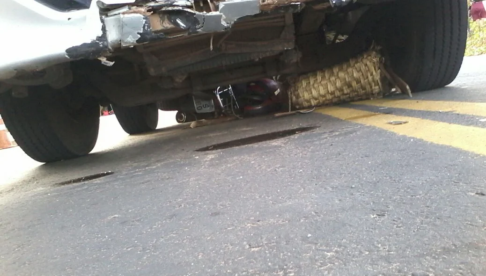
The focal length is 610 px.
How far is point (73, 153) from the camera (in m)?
3.342
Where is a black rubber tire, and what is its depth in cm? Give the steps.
Pixel: (137, 118)
Edge pixels: (114, 114), (158, 119)
Span in the image = sqrt((158 - 114)^2 + (119 - 114)^2) = 44 px
True span: about 33.5 cm
Depth = focal length * true span / span in the image = 610 * 33.5 / 44 = 464.4 cm
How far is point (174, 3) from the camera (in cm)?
233.4
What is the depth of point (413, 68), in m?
3.178
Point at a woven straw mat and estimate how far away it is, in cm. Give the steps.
Pixel: (339, 83)
Edge pixels: (290, 96), (380, 72)
Span in the image = sqrt((380 - 290)^2 + (96 - 72)^2) = 93 px
True span: about 51.5 cm
Depth = focal length * true span / span in the image = 610 * 51.5 / 93 = 337.8 cm
